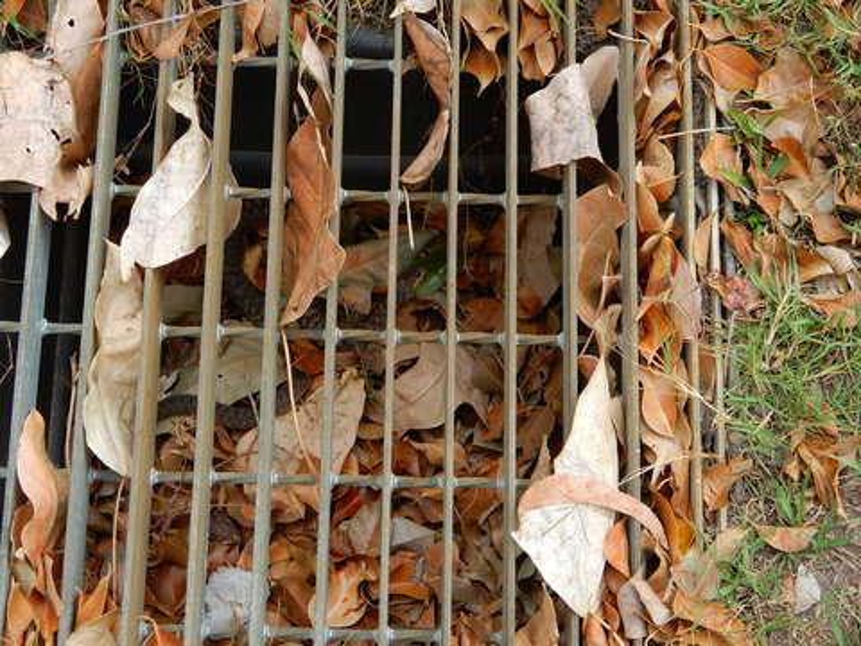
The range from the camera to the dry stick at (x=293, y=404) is 0.745 meters.
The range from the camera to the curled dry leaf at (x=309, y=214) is 0.741 meters.
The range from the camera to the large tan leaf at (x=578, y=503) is 0.722 meters.
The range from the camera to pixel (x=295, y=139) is 0.737 meters.
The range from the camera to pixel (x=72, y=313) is 0.858 meters.
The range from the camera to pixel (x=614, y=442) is 0.730 meters.
